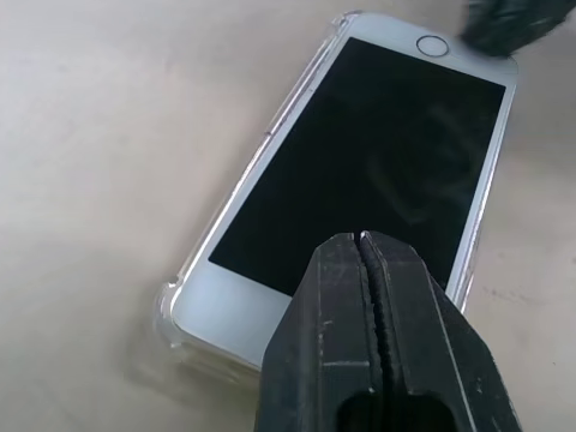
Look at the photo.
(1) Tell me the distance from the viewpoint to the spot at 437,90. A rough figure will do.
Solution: about 14 cm
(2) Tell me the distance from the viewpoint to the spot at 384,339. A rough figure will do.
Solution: about 6 cm
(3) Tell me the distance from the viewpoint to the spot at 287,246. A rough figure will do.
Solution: about 11 cm
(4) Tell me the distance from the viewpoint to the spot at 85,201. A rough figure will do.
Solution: about 12 cm
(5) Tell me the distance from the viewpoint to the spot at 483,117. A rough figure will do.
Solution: about 13 cm
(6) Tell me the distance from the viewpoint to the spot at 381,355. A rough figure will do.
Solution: about 6 cm
